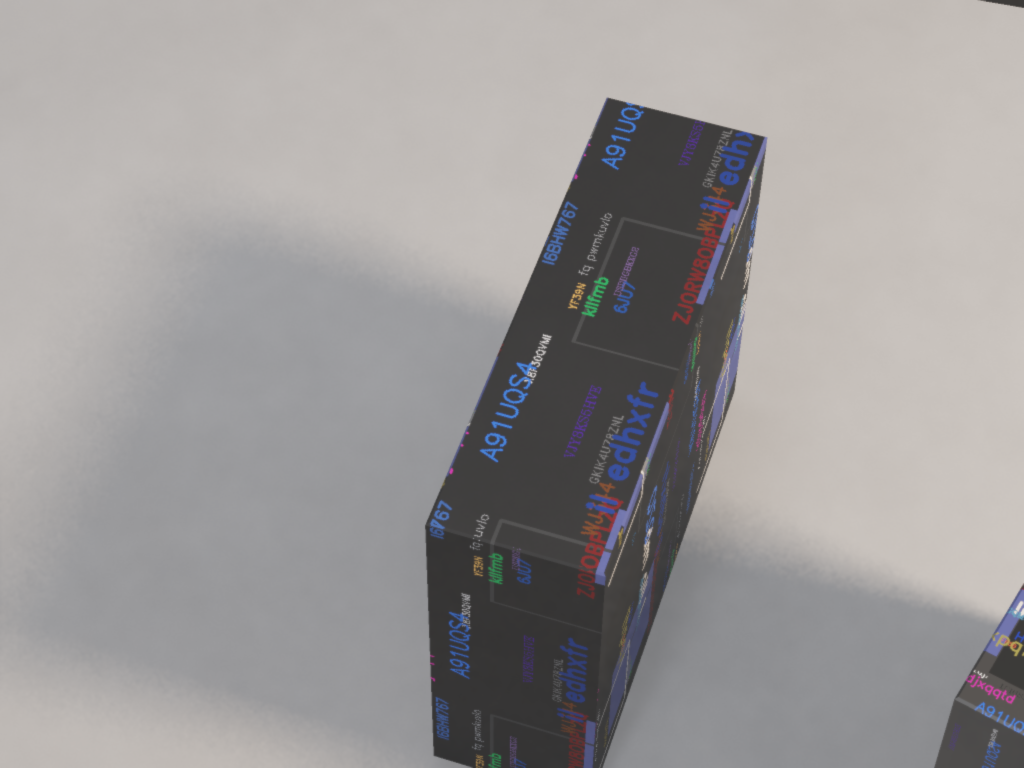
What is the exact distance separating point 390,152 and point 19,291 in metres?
0.171

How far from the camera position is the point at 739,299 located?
0.965 metres

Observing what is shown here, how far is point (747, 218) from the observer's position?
0.920 metres

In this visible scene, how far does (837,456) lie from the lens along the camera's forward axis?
3.344ft

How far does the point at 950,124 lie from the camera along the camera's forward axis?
112.6cm

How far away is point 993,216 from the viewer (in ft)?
3.590

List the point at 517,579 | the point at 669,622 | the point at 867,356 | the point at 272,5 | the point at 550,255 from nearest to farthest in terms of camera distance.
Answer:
1. the point at 517,579
2. the point at 550,255
3. the point at 669,622
4. the point at 867,356
5. the point at 272,5

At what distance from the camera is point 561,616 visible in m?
0.831

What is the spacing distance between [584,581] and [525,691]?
3.25 inches

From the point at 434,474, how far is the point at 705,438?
0.111m

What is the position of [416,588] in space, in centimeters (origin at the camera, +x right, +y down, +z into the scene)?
(-3.7, 7.8, 98.1)

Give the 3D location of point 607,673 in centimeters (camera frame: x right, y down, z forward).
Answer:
(3.3, 9.9, 87.4)

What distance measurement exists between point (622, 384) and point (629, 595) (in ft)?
0.256

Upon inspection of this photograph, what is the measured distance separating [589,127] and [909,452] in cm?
21.4

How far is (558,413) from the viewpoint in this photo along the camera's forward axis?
0.840m

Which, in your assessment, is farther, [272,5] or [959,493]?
[272,5]

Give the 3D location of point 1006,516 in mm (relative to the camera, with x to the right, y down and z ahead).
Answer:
(194, 52, 1003)

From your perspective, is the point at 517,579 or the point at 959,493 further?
the point at 959,493

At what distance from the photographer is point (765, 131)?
1.123 meters

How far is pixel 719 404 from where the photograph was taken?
3.262ft

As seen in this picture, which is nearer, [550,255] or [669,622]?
[550,255]

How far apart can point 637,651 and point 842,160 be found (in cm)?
27.6

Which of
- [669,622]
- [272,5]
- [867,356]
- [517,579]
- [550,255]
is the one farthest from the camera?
[272,5]
